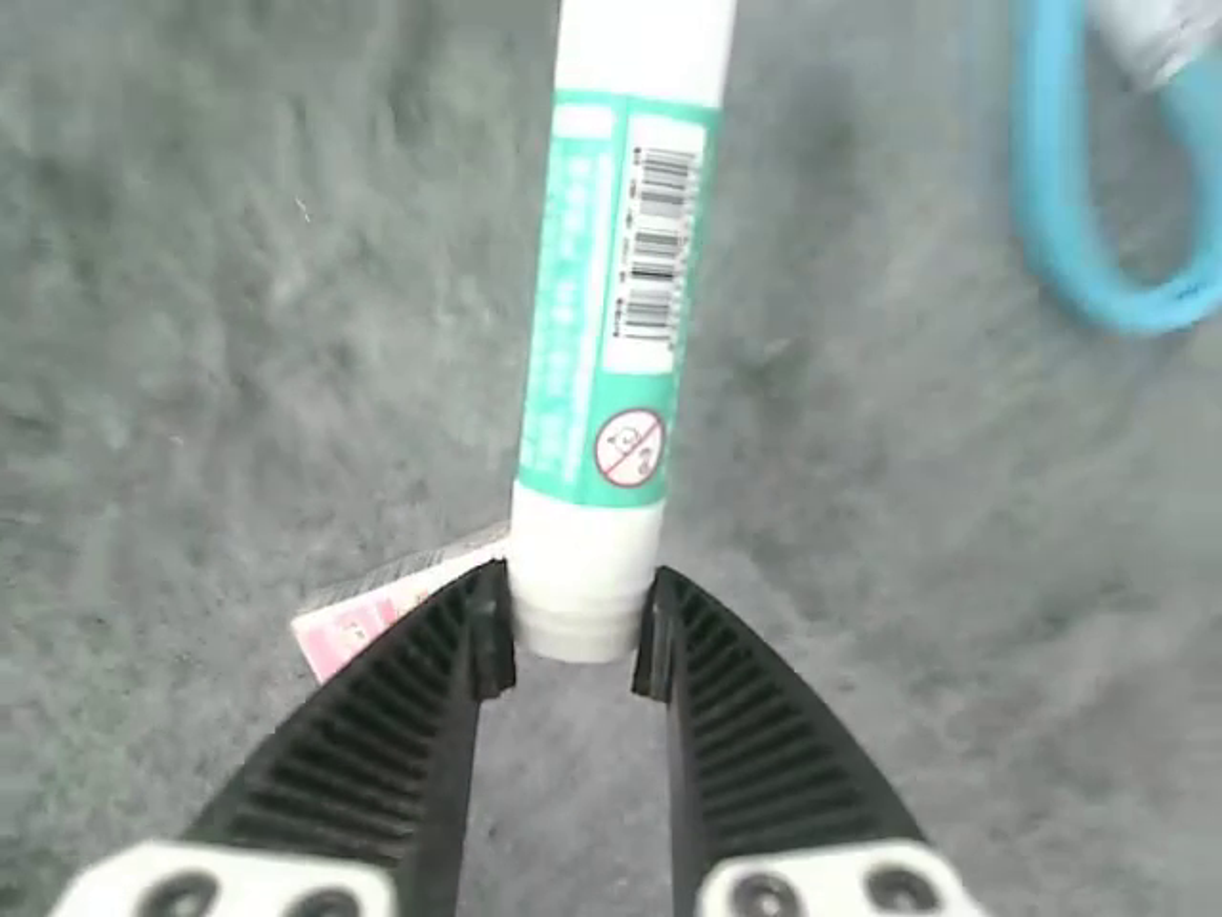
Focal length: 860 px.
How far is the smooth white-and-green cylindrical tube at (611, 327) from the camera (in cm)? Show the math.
True span ≈ 2.0 cm
Opposite edges: (532, 319), (680, 334)
Span in the image = √((680 − 532)² + (334 − 319)²) = 149 px
Depth = focal length × true span ÷ span in the image = 860 × 2.0 ÷ 149 = 11.5 cm
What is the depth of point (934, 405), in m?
0.191
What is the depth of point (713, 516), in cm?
19.3
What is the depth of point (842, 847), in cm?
8.1
